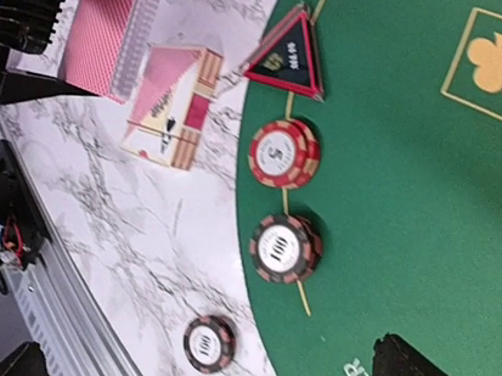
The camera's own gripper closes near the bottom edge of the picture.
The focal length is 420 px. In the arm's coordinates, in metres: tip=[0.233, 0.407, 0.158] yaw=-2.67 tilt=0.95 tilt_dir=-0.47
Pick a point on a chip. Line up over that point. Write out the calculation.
Chip: at (208, 342)
Spot straight below the gripper: (382, 306)
Error right in the picture ~ -0.115 m
Error up in the picture ~ -0.025 m
Picture right, in the arm's axes = (cos(yaw), sin(yaw)) = (cos(-2.67), sin(-2.67)) = (-0.891, -0.454)
Picture up, in the arm's axes = (-sin(yaw), cos(yaw)) = (0.454, -0.891)
Move = error right * picture right + error up * picture up = -0.115 * (-0.891, -0.454) + (-0.025) * (0.454, -0.891) = (0.091, 0.074) m
Target = tip + move = (0.233, 0.407) + (0.091, 0.074) = (0.324, 0.481) m
Distance to move = sqrt(0.091**2 + 0.074**2) = 0.117 m
Lined up already (within 0.02 m)? 0.117 >= 0.02, so no
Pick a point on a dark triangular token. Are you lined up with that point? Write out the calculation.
Dark triangular token: at (283, 62)
Spot straight below the gripper: (382, 306)
Error right in the picture ~ -0.049 m
Error up in the picture ~ 0.153 m
Picture right, in the arm's axes = (cos(yaw), sin(yaw)) = (cos(-2.67), sin(-2.67)) = (-0.891, -0.454)
Picture up, in the arm's axes = (-sin(yaw), cos(yaw)) = (0.454, -0.891)
Move = error right * picture right + error up * picture up = -0.049 * (-0.891, -0.454) + 0.153 * (0.454, -0.891) = (0.113, -0.114) m
Target = tip + move = (0.233, 0.407) + (0.113, -0.114) = (0.346, 0.293) m
Distance to move = sqrt(0.113**2 + (-0.114)**2) = 0.161 m
Lined up (within 0.02 m)? 0.161 >= 0.02, so no
